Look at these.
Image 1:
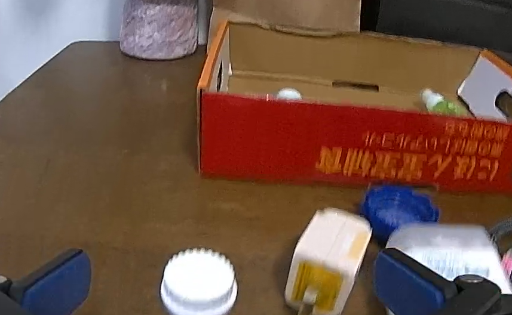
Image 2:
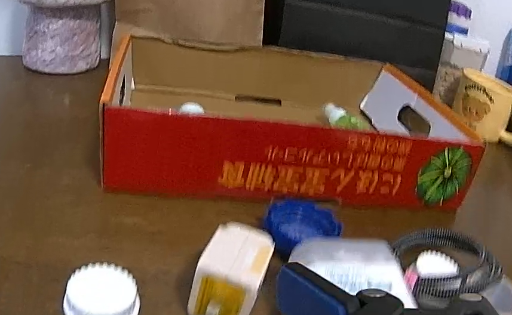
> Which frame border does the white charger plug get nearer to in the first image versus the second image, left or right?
Right.
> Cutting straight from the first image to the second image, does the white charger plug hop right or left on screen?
Left.
